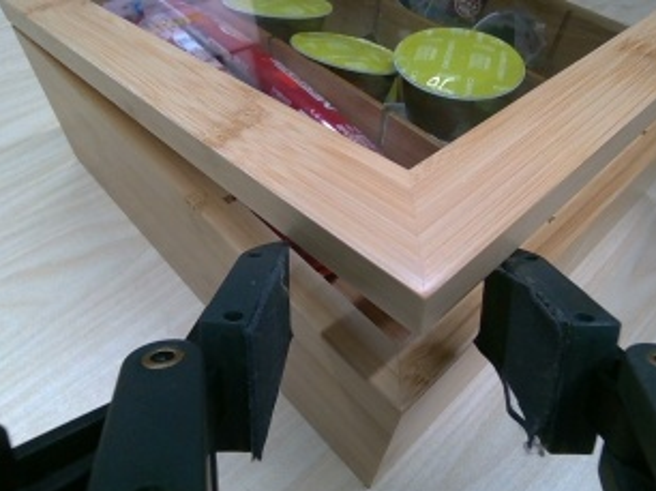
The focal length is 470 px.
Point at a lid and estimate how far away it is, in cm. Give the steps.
Location: (457, 63)
Endpoints: (397, 64), (524, 64)
Apparent size = 524 − 397 = 127 px
Actual size ≈ 5.1 cm
Distance = focal length × actual size / apparent size = 470 × 5.1 / 127 = 18.9 cm
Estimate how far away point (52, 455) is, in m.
0.061
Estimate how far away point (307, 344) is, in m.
0.112
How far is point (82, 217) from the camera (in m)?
0.230
